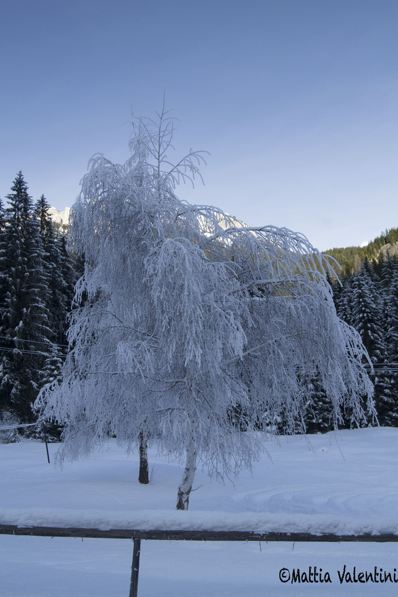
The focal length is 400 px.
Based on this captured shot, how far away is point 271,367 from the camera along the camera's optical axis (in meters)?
5.66

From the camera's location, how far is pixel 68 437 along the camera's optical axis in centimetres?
957

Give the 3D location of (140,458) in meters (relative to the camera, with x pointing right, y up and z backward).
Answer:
(-1.69, -4.65, -11.49)

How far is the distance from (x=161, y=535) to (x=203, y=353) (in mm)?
2697

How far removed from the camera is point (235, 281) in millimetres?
5570

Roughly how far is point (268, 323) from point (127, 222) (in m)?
2.47

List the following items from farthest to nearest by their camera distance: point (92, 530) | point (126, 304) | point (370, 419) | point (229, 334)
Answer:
point (370, 419), point (126, 304), point (229, 334), point (92, 530)

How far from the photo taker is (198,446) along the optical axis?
217 inches

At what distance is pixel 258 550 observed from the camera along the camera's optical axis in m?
4.42

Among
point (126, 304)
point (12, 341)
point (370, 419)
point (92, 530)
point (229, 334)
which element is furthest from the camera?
point (370, 419)

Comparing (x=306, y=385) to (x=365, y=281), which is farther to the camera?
(x=365, y=281)

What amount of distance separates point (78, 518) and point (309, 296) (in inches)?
154

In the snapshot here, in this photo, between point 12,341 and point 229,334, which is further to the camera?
point 12,341

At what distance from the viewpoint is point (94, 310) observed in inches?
371

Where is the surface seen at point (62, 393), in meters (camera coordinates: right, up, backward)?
(-2.58, -1.78, -7.45)

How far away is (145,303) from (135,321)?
1.68 ft

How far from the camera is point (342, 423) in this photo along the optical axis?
5762 mm

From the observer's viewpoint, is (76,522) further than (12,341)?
No

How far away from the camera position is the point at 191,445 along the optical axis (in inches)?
213

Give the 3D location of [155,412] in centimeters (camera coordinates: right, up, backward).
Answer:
(-61, -160, -559)

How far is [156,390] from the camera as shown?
5.71m

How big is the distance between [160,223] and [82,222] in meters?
1.11

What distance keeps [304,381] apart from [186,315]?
2.50 metres
